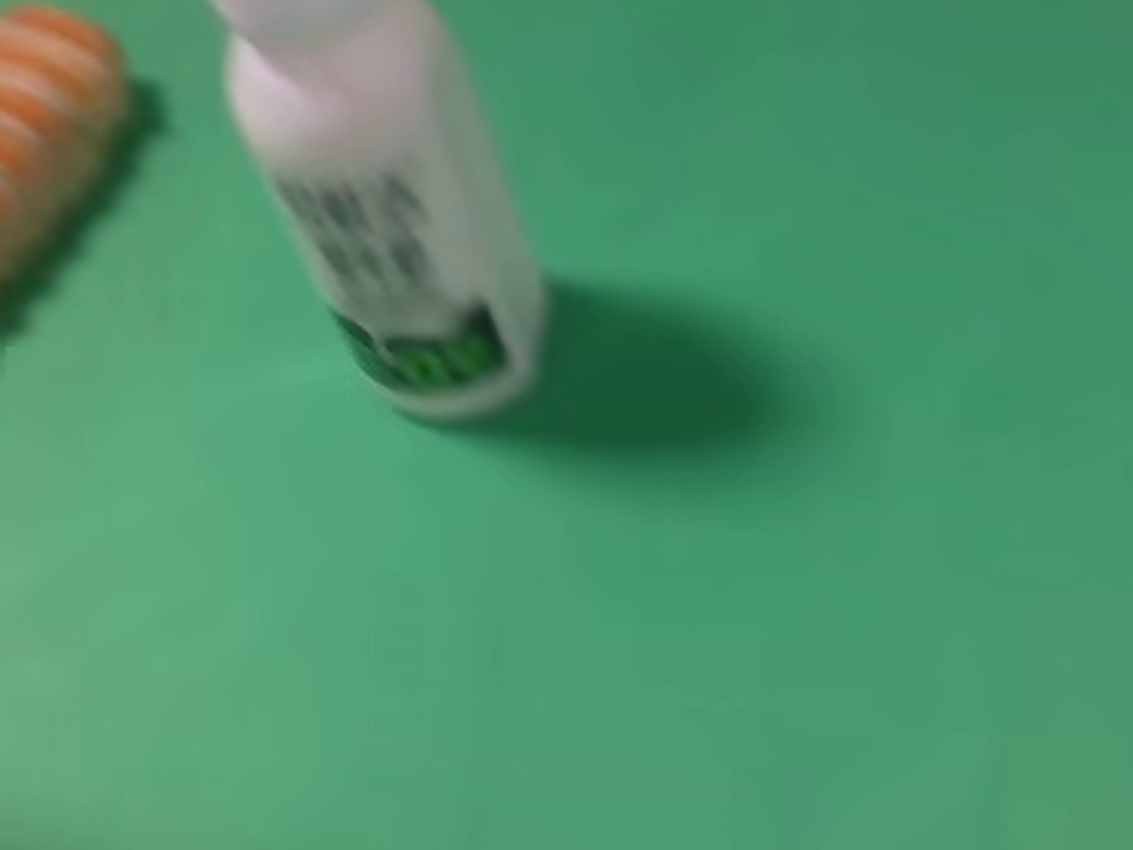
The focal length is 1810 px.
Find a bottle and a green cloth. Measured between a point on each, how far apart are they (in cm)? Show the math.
Bottle: at (354, 100), depth ≈ 40.9 cm
Green cloth: at (1044, 239), depth ≈ 49.8 cm
Offset in the image plane ≈ 18.0 cm
Depth offset = 49.8 − 40.9 = 8.9 cm
Straight-line distance = √(offset in the image plane² + depth offset²) = √(18.0² + 8.9²) = 20.1 cm
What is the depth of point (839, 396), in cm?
47.5
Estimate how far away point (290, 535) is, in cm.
48.1
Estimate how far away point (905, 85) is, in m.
0.55
